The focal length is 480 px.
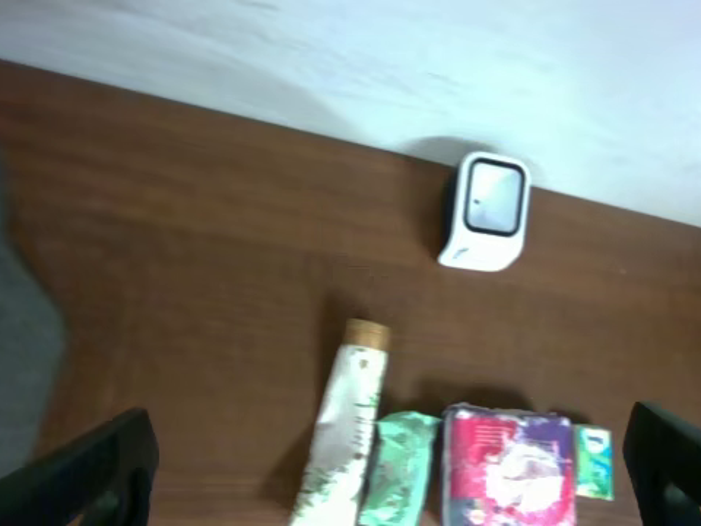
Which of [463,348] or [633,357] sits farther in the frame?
[633,357]

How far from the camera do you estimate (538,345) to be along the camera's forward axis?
1.896 ft

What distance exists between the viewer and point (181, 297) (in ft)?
1.660

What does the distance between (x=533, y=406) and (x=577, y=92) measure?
14.14 inches

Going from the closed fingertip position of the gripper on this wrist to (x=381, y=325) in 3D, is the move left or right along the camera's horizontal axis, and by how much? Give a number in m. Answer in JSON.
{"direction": "right", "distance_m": 0.029}

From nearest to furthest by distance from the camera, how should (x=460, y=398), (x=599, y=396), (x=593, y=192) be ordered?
1. (x=460, y=398)
2. (x=599, y=396)
3. (x=593, y=192)

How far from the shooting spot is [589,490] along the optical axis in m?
0.501

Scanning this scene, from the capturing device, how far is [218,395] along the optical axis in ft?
1.587

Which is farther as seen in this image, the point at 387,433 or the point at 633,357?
the point at 633,357

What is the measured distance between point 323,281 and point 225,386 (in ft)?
0.495

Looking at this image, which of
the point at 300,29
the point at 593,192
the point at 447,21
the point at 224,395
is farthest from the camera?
the point at 593,192

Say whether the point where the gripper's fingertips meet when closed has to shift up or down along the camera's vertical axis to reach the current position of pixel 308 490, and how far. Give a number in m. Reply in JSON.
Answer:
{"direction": "down", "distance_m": 0.177}

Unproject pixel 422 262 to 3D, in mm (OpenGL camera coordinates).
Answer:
(90, 1, -579)

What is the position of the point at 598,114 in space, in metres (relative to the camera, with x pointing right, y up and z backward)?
(0.273, 0.164, -0.497)

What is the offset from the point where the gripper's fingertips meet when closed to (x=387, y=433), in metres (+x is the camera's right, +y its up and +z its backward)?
(0.029, -0.131, -0.364)

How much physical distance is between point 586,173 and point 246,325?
1.548ft

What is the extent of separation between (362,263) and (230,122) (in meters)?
0.232

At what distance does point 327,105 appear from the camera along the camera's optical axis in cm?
54.9

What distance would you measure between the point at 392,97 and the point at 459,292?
0.243 meters

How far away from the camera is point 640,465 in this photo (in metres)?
0.085

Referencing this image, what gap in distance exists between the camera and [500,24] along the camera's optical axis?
406 mm

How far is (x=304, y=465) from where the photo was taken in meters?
0.479

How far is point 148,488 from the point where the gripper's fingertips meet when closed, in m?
0.049

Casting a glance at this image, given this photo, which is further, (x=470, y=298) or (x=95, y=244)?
(x=470, y=298)

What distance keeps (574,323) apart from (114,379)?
534mm

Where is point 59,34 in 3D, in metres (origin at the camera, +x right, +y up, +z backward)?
(-0.288, 0.228, -0.497)

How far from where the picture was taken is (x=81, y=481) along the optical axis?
0.250 feet
